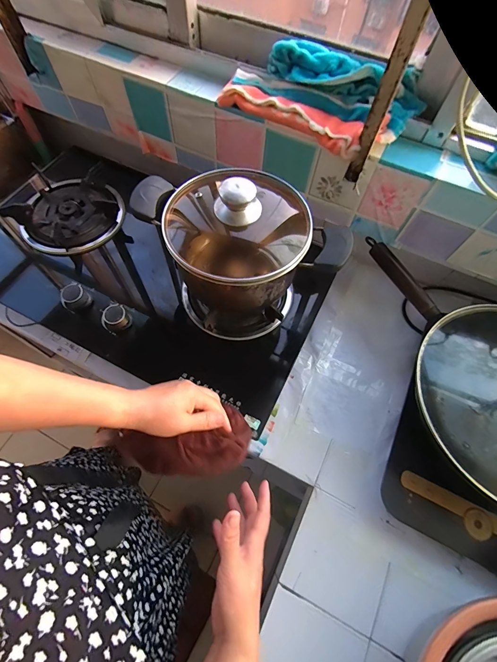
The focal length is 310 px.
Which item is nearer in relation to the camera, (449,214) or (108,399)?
(108,399)

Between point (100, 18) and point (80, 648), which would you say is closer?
point (80, 648)

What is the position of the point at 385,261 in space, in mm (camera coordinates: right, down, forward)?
(255, -130, 576)

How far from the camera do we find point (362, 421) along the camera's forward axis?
58.8 centimetres

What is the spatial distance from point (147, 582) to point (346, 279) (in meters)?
0.646

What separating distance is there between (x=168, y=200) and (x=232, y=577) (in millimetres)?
474

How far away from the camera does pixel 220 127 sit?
559 mm

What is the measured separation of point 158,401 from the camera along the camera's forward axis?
36.5cm

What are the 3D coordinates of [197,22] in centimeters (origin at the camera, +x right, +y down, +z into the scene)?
(-8.7, -52.7, 52.7)

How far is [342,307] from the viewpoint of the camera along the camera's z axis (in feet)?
2.251

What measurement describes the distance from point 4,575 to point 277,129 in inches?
24.98

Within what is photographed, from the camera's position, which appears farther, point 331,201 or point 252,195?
point 331,201

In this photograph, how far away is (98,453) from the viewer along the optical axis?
750mm

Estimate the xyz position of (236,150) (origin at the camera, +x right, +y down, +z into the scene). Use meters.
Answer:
(-0.023, -0.343, 0.586)

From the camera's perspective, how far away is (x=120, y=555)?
36.2cm

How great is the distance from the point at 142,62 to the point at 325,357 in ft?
2.143

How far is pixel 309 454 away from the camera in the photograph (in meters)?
0.563

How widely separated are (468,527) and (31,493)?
1.956 feet

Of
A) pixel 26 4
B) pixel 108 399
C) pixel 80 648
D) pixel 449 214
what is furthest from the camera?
pixel 26 4

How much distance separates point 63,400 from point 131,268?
108.5cm

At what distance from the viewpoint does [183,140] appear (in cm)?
62.6

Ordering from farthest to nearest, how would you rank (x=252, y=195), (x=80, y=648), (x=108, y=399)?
(x=252, y=195)
(x=108, y=399)
(x=80, y=648)
